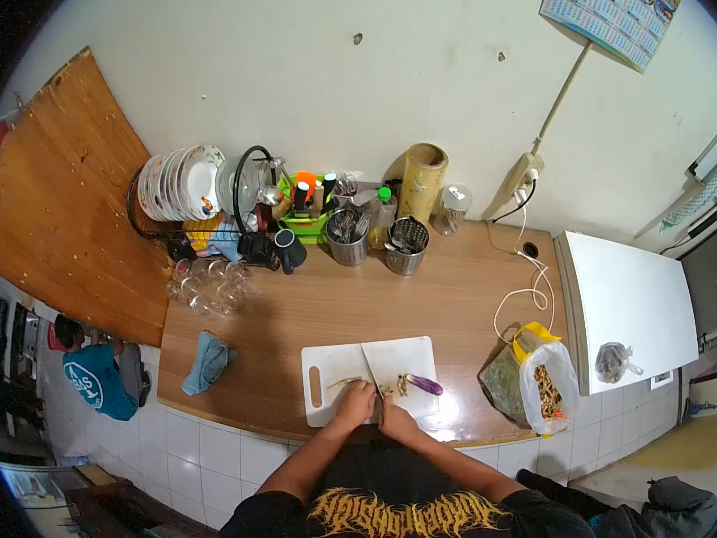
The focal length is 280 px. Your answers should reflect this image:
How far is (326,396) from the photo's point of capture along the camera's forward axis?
27.23 inches

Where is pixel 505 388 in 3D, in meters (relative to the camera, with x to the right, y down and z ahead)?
(0.393, 0.320, 0.615)

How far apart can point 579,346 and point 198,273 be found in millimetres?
1252

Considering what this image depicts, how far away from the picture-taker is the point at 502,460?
3.785 feet

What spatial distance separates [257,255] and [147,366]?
157.0 centimetres

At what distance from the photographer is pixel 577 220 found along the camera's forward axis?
71.3 centimetres

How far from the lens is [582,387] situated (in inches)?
22.91

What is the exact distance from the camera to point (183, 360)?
2.405 ft

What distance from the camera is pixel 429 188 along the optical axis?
25.71 inches

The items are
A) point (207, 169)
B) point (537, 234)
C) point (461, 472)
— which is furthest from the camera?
point (537, 234)

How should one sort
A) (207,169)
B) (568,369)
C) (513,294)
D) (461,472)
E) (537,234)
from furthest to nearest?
(537,234) → (513,294) → (207,169) → (568,369) → (461,472)

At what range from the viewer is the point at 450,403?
2.199 feet

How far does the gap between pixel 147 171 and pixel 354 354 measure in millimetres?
758

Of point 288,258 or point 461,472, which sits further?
point 288,258

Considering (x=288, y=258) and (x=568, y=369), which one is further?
(x=288, y=258)

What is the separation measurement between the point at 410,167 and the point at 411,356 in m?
0.50

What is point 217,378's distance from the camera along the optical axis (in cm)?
71.8

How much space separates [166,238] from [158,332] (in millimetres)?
332

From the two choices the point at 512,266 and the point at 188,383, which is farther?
the point at 512,266

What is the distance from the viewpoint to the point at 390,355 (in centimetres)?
73.2

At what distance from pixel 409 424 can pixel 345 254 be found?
483 millimetres

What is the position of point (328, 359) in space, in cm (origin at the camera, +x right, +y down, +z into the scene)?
(-8.7, 25.0, 73.4)

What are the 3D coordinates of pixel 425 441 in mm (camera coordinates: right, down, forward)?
(141, 374, 501)
